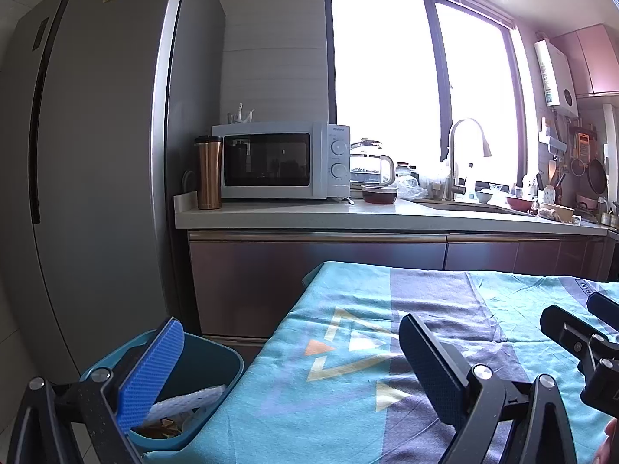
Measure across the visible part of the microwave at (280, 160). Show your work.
Actual size ≈ 24.2 cm
Opposite edges: (280, 121), (280, 198)
Size in the image = 198 − 121 = 77 px
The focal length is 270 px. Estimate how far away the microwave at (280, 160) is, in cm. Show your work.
Distance = focal length × actual size ÷ size in the image = 270 × 24.2 ÷ 77 = 84.9 cm
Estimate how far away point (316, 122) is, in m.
0.747
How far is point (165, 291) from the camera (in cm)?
62.0
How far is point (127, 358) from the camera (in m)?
0.074
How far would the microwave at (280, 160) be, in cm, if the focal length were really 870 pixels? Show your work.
Distance = focal length × actual size ÷ size in the image = 870 × 24.2 ÷ 77 = 273.4 cm
